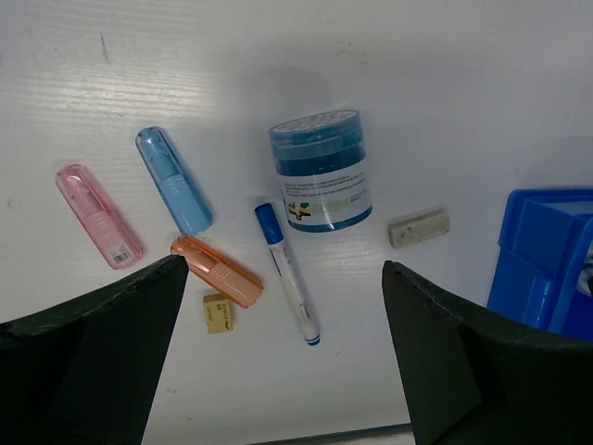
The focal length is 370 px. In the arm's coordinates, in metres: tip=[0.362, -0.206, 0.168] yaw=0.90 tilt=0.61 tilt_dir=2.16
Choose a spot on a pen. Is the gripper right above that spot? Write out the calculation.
Pen: at (264, 212)
Going straight down, the gripper lands at: (250, 190)
Error right in the image ≈ 0.009 m
Error up in the image ≈ -0.017 m
Image right, in the arm's axes = (cos(yaw), sin(yaw)) = (cos(0.90), sin(0.90)) = (0.622, 0.783)
Image up, in the arm's axes = (-sin(yaw), cos(yaw)) = (-0.783, 0.622)
Move = error right × image right + error up × image up = 0.009 × (0.622, 0.783) + (-0.017) × (-0.783, 0.622) = (0.019, -0.004) m
Goal = tip + move = (0.362, -0.206) + (0.019, -0.004) = (0.381, -0.210) m
Length of the move = √(0.019² + (-0.004)²) = 0.019 m
Lined up (within 0.02 m)? 0.019 < 0.02, so yes
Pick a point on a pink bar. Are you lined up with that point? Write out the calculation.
Pink bar: at (83, 192)
Going straight down, the gripper lands at: (250, 190)
Error right in the image ≈ -0.121 m
Error up in the image ≈ 0.003 m
Image right, in the arm's axes = (cos(yaw), sin(yaw)) = (cos(0.90), sin(0.90)) = (0.622, 0.783)
Image up, in the arm's axes = (-sin(yaw), cos(yaw)) = (-0.783, 0.622)
Move = error right × image right + error up × image up = -0.121 × (0.622, 0.783) + 0.003 × (-0.783, 0.622) = (-0.078, -0.093) m
Goal = tip + move = (0.362, -0.206) + (-0.078, -0.093) = (0.284, -0.299) m
Length of the move = √((-0.078)² + (-0.093)²) = 0.121 m
Lined up (within 0.02 m)? 0.121 ≥ 0.02, so no
